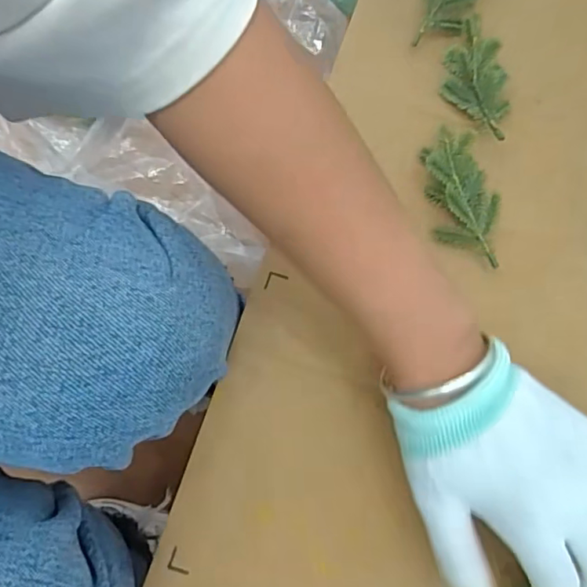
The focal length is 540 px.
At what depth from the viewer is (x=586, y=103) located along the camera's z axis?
0.392m

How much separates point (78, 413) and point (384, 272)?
15.2 cm

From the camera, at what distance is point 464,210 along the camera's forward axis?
337 mm

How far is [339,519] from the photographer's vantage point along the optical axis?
320 millimetres

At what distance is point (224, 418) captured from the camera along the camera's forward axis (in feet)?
1.069

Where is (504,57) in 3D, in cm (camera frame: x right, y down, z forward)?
(14.6, -16.2, 37.0)

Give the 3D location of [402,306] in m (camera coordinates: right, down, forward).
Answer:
(0.055, 0.006, 0.270)

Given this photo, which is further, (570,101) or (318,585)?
(570,101)

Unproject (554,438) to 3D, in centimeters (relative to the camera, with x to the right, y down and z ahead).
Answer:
(12.9, 7.1, 26.5)

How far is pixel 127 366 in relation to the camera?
7.84 inches

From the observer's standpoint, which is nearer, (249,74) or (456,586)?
(249,74)

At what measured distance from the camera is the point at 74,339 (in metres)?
0.190

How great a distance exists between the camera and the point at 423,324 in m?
0.270

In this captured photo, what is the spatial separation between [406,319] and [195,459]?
0.496ft

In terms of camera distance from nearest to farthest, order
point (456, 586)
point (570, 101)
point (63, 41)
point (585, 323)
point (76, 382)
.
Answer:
1. point (76, 382)
2. point (63, 41)
3. point (456, 586)
4. point (585, 323)
5. point (570, 101)

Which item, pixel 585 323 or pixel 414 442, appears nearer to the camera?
pixel 414 442

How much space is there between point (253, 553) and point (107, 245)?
0.666ft

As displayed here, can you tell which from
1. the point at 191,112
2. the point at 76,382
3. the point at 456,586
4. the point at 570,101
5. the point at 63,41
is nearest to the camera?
the point at 76,382

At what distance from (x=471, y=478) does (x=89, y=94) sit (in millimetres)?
257

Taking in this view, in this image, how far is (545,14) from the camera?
0.397 meters

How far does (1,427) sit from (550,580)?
0.253 meters

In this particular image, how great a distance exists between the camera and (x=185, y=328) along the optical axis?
0.218 meters

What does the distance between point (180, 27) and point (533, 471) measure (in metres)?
0.250
